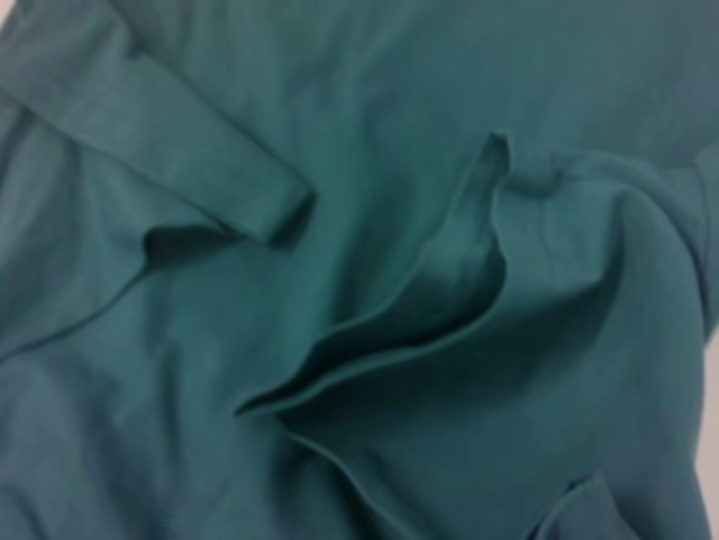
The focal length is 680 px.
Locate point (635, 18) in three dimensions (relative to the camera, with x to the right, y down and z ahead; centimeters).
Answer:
(13.0, -12.2, 33.2)

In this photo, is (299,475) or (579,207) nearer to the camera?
(299,475)

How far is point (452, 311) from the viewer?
0.794 feet

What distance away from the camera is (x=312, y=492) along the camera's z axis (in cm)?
23.1

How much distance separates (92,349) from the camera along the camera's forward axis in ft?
0.88

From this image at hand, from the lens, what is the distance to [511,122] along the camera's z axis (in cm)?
30.7

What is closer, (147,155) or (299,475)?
(299,475)

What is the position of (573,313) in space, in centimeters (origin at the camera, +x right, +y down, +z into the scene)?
(7.6, 1.5, 25.0)

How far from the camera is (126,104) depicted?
1.118 ft

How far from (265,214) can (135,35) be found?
0.491 feet

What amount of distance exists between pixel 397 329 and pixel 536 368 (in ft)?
0.17

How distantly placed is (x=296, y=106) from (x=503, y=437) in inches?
7.25

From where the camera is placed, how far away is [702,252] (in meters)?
0.26

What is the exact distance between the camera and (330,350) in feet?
0.77

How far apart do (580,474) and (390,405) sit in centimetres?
6.7

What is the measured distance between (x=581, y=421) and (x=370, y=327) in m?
0.08

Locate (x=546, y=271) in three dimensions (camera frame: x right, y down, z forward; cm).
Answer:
(6.8, 0.0, 25.6)

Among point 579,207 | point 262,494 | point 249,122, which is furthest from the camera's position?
point 249,122

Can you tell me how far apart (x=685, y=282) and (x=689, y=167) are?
60mm

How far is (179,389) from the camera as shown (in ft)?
0.85

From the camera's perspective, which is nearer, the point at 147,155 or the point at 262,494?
the point at 262,494

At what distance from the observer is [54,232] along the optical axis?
29.7 cm

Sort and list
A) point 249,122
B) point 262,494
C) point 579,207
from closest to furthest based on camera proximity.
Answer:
point 262,494 → point 579,207 → point 249,122
